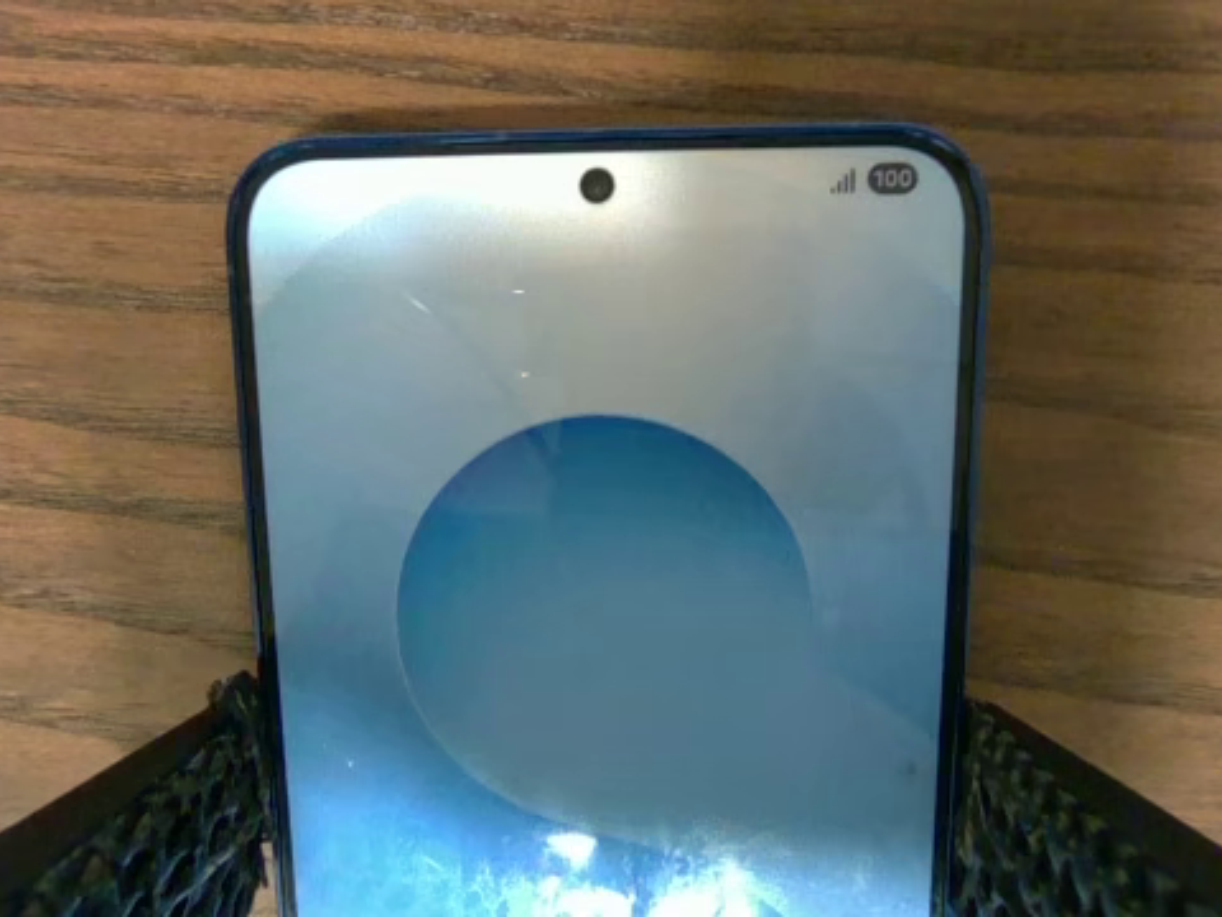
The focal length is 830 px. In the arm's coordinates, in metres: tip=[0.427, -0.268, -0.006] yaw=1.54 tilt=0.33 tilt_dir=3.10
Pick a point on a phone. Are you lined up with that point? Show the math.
Phone: pixel (604, 510)
Going straight down, the gripper lands at: (600, 751)
Gap right in the picture ≈ 0.000 m
Gap up in the picture ≈ 0.028 m
Picture right, in the arm's axes = (cos(yaw), sin(yaw)) = (cos(1.54), sin(1.54)) = (0.031, 1.000)
Picture up, in the arm's axes = (-sin(yaw), cos(yaw)) = (-1.000, 0.031)
Move = gap right × picture right + gap up × picture up = 0.000 × (0.031, 1.000) + 0.028 × (-1.000, 0.031) = (-0.028, 0.001) m
New position = tip + move = (0.427, -0.268) + (-0.028, 0.001) = (0.399, -0.267) m
Distance to move = √((-0.028)² + 0.001²) = 0.028 m
Lined up (within 0.02 m)? 0.028 ≥ 0.02, so no
